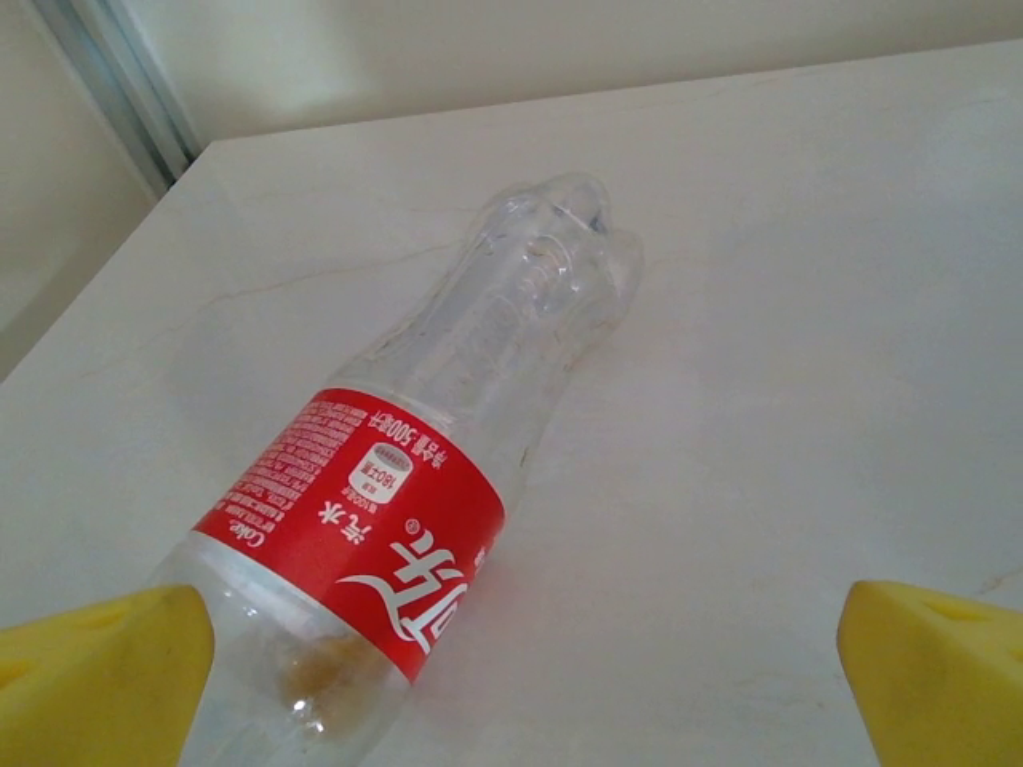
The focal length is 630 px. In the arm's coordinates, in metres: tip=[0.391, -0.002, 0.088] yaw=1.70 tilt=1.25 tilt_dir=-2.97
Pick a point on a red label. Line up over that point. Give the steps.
Red label: pixel (360, 507)
Spot straight below the gripper: (566, 760)
Error right in the image: about -0.037 m
Error up in the image: about 0.034 m
Image right, in the arm's axes = (cos(yaw), sin(yaw)) = (cos(1.70), sin(1.70)) = (-0.129, 0.992)
Image up, in the arm's axes = (-sin(yaw), cos(yaw)) = (-0.992, -0.129)
Move = error right * image right + error up * image up = -0.037 * (-0.129, 0.992) + 0.034 * (-0.992, -0.129) = (-0.029, -0.041) m
Target = tip + move = (0.391, -0.002) + (-0.029, -0.041) = (0.362, -0.043) m
Distance to move = sqrt((-0.029)^2 + (-0.041)^2) = 0.050 m
Already lined up (within 0.02 m)? 0.050 >= 0.02, so no
